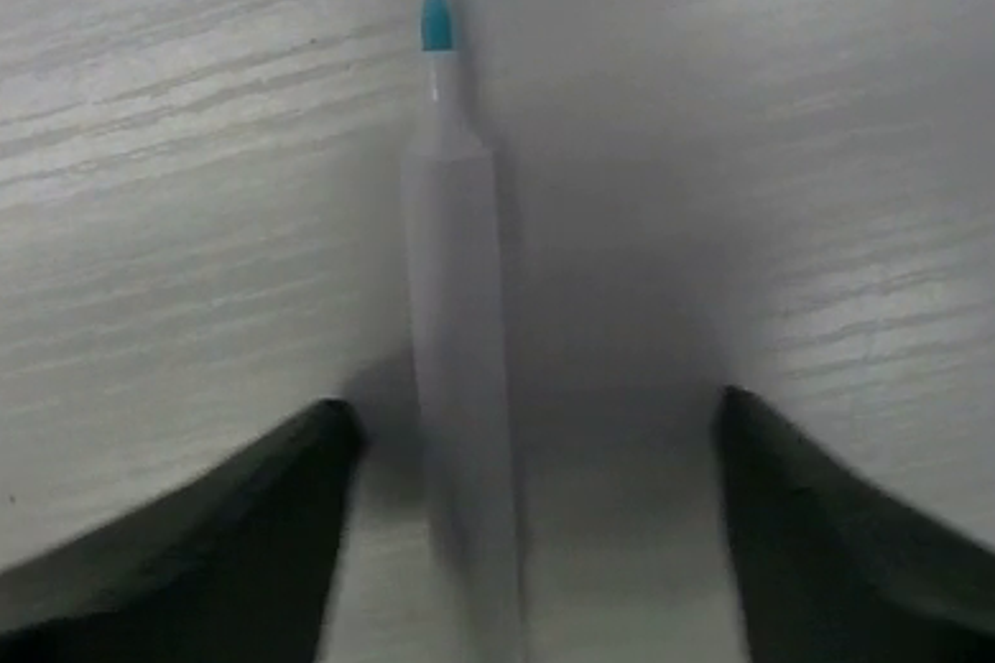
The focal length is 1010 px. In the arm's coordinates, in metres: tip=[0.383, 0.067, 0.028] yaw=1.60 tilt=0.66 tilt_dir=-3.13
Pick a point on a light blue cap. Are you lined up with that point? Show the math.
Light blue cap: at (437, 8)
Going straight down, the gripper lands at: (533, 419)
Gap right in the image ≈ -0.011 m
Gap up in the image ≈ 0.058 m
Image right, in the arm's axes = (cos(yaw), sin(yaw)) = (cos(1.60), sin(1.60)) = (-0.029, 1.000)
Image up, in the arm's axes = (-sin(yaw), cos(yaw)) = (-1.000, -0.029)
Move = gap right · image right + gap up · image up = -0.011 · (-0.029, 1.000) + 0.058 · (-1.000, -0.029) = (-0.058, -0.013) m
New position = tip + move = (0.383, 0.067) + (-0.058, -0.013) = (0.325, 0.054) m
Distance to move = √((-0.058)² + (-0.013)²) = 0.059 m
Lined up (within 0.02 m)? 0.059 ≥ 0.02, so no
